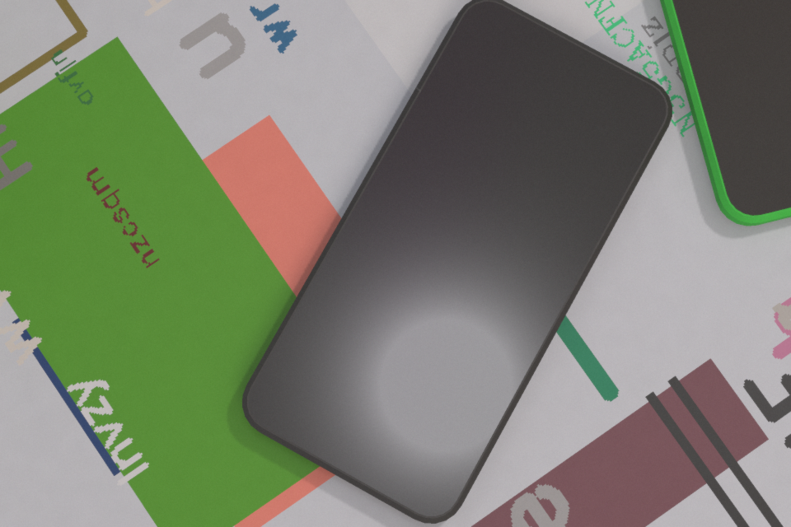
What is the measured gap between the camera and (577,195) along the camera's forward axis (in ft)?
1.546

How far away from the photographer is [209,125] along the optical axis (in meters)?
0.482

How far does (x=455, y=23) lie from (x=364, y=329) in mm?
93

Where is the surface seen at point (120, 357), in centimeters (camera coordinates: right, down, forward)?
(-7.9, 2.7, 47.3)

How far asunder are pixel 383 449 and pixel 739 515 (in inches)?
4.06

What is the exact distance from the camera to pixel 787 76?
1.561ft

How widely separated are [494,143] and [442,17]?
43 millimetres

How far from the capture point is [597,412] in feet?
1.545

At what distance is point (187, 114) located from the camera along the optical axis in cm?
48.3

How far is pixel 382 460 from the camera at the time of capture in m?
0.461

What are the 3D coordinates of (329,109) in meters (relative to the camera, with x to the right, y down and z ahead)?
(-0.019, -0.045, 0.483)

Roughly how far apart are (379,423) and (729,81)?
0.464 feet

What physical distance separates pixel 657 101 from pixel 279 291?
4.80 inches

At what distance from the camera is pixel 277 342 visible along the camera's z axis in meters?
0.466

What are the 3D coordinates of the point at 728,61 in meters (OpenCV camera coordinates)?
(0.097, -0.059, 0.477)

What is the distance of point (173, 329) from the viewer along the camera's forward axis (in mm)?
474

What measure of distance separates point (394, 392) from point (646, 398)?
0.073 m

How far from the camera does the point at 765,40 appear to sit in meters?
0.477
